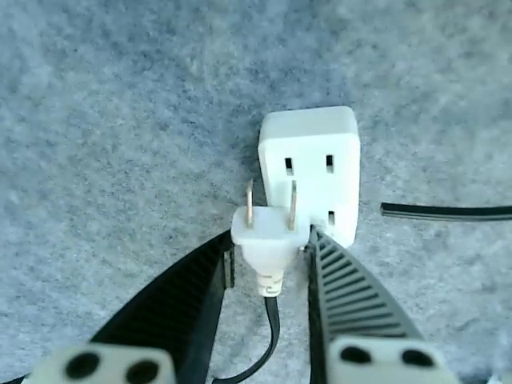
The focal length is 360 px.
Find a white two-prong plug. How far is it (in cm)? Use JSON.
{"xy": [264, 244], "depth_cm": 12.1}
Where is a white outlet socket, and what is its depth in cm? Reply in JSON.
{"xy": [310, 164], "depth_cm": 11.4}
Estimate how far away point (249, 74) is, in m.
0.11
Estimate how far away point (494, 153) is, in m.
0.12
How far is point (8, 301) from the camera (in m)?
0.20
